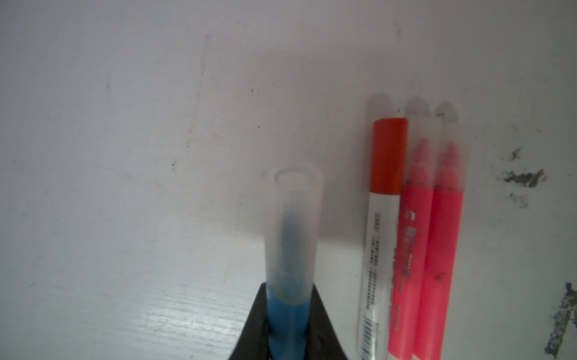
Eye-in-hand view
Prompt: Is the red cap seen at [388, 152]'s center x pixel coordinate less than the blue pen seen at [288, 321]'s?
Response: no

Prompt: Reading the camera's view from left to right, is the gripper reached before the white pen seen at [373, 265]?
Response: yes

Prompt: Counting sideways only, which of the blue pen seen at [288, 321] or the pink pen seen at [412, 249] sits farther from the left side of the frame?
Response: the pink pen

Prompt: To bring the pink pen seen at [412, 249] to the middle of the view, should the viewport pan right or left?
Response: right

